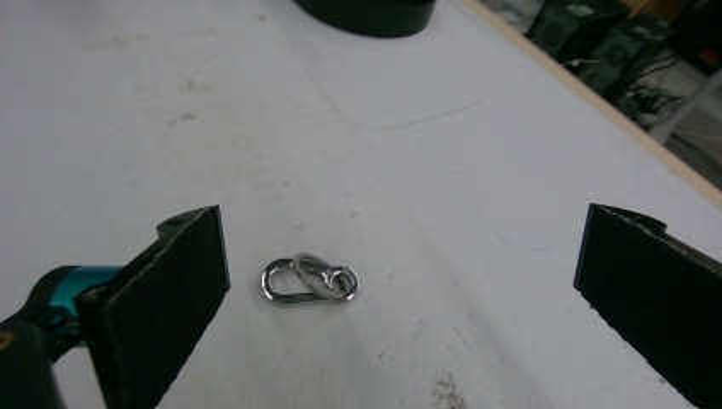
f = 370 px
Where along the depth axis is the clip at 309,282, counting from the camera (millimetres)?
From the viewpoint of this photo, the clip at 309,282 is 185 millimetres away.
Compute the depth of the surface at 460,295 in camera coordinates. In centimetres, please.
The surface at 460,295 has a depth from the camera of 20.2 centimetres.
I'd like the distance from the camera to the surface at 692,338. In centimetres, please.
From the viewpoint of this photo, the surface at 692,338 is 6.2 centimetres away.
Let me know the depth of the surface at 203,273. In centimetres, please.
The surface at 203,273 has a depth from the camera of 7.8 centimetres.
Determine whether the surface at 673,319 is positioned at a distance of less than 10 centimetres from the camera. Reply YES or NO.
YES
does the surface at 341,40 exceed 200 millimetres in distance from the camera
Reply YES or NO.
YES
